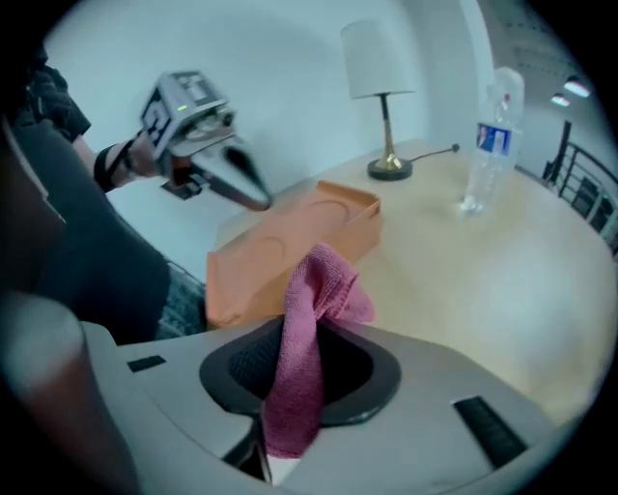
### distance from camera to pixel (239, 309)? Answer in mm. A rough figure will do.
138 mm from the camera.

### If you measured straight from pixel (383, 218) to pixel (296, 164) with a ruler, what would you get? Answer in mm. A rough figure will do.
Best guess: 367 mm.

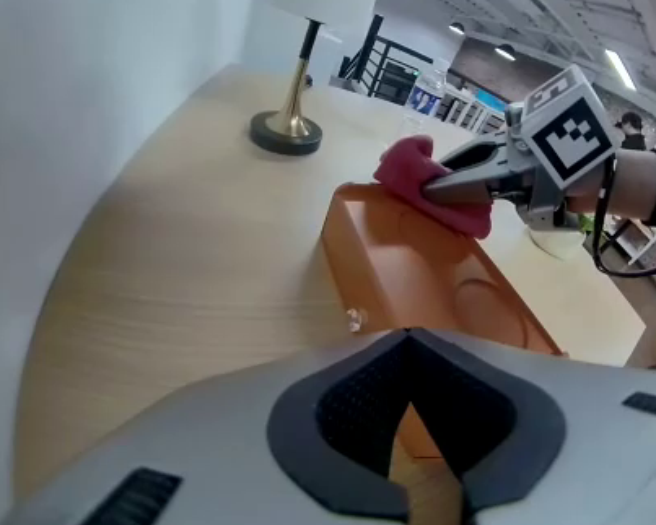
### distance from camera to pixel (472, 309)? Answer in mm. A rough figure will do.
187 mm from the camera.

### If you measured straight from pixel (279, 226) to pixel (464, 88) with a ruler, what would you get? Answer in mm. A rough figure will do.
Best guess: 3708 mm.

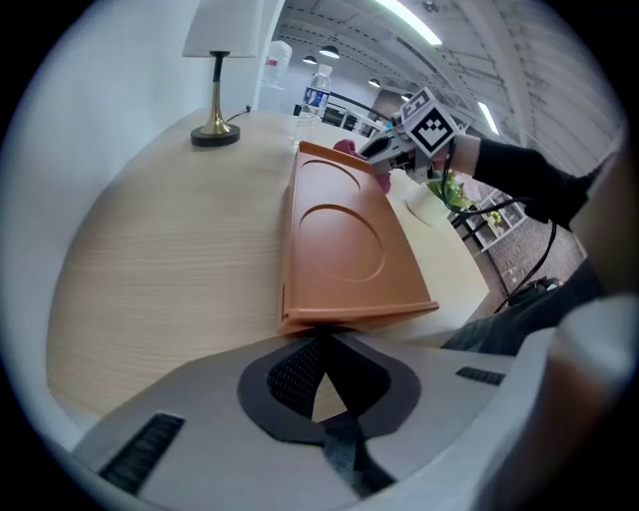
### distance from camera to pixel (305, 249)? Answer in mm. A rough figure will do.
118 mm from the camera.

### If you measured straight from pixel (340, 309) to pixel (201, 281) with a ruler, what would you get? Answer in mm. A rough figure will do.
Best guess: 142 mm.

